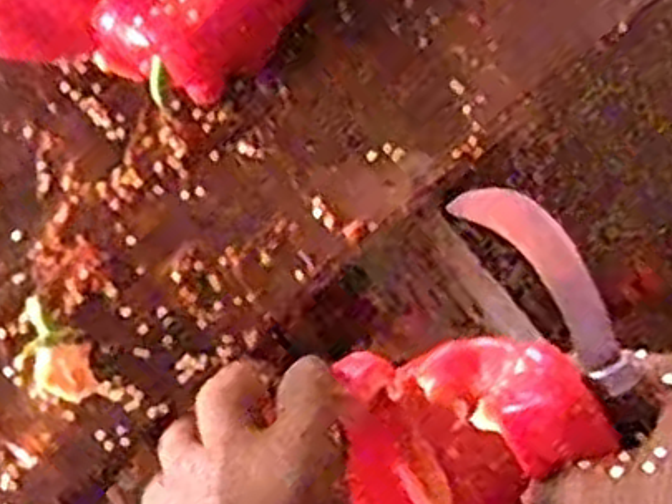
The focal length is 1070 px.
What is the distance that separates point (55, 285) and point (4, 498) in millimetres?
113

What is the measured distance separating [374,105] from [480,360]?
20.7cm

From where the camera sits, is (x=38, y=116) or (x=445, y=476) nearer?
(x=445, y=476)

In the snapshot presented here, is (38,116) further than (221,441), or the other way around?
(38,116)

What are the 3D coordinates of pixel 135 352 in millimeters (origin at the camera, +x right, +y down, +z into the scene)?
(-106, 53, 558)

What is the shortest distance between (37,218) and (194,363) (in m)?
0.120

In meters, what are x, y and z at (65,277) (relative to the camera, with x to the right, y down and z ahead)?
(-0.144, 0.014, 0.568)

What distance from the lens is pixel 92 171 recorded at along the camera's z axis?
0.589m

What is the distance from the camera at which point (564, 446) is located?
40.0 cm

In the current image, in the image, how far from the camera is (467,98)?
0.602 meters

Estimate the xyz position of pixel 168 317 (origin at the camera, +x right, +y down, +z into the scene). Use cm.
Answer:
(-8.9, 3.5, 56.5)

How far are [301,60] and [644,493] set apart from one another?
0.314m

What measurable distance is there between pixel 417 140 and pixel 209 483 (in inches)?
10.54

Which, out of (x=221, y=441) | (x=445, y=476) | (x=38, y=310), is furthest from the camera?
(x=38, y=310)

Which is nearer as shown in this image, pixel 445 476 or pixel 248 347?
pixel 445 476

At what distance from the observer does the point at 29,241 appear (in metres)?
0.575

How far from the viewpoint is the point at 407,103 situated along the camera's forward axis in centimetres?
60.1

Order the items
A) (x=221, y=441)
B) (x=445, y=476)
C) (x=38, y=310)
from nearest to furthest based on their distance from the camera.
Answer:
1. (x=221, y=441)
2. (x=445, y=476)
3. (x=38, y=310)

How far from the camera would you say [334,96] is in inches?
23.47

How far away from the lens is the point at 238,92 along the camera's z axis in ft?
1.950

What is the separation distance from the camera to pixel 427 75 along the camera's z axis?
603mm

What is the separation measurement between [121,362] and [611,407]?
264mm

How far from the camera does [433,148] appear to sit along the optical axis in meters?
0.599
